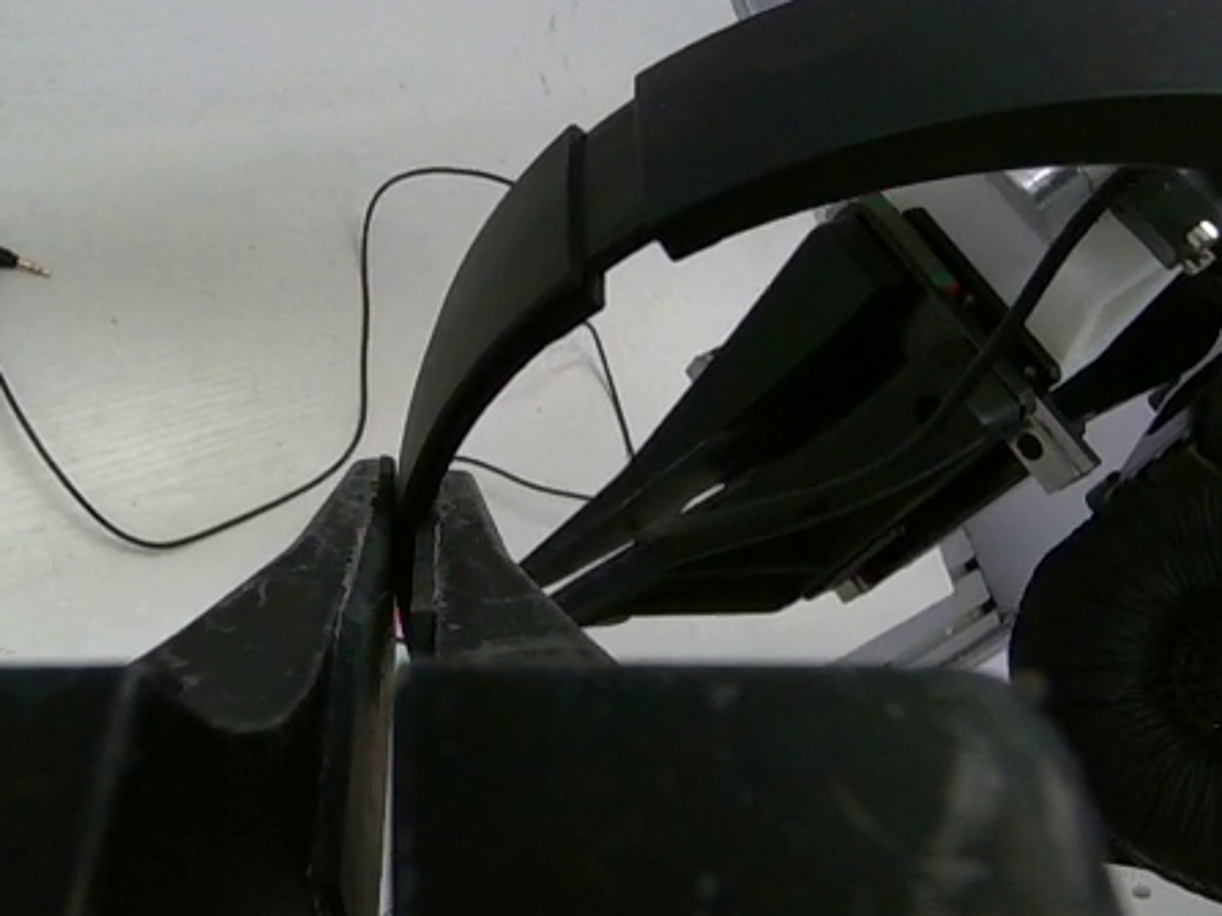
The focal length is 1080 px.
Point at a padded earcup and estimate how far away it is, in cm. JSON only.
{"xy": [1182, 627], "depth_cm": 17.0}
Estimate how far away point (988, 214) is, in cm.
22.6
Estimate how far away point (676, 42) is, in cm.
69.0
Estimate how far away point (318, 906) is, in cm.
6.9
